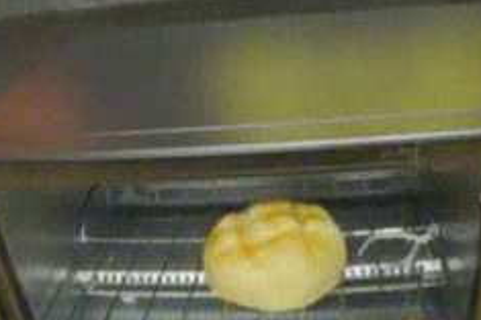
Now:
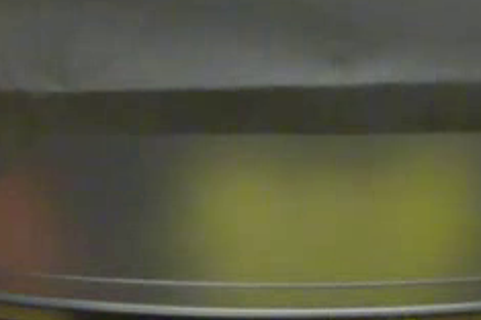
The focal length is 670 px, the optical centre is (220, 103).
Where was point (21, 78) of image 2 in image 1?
[52, 0]
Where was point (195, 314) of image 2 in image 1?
[219, 152]
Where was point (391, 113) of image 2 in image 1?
[413, 7]
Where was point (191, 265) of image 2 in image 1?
[215, 114]
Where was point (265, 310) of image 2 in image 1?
[283, 140]
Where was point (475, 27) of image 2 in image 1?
out of view
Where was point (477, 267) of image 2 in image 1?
out of view
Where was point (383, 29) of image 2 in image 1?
out of view
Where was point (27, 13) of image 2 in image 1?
out of view
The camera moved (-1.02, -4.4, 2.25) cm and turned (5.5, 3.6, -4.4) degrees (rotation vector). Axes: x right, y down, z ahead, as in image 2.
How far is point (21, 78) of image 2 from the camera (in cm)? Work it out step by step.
Same point in image 1: (52, 0)
Lens distortion: too large to triangulate
Depth by eye ≈ 64.4 cm
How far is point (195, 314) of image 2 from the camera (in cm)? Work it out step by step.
Same point in image 1: (219, 152)
Lens distortion: too large to triangulate
Depth by eye ≈ 23.5 cm
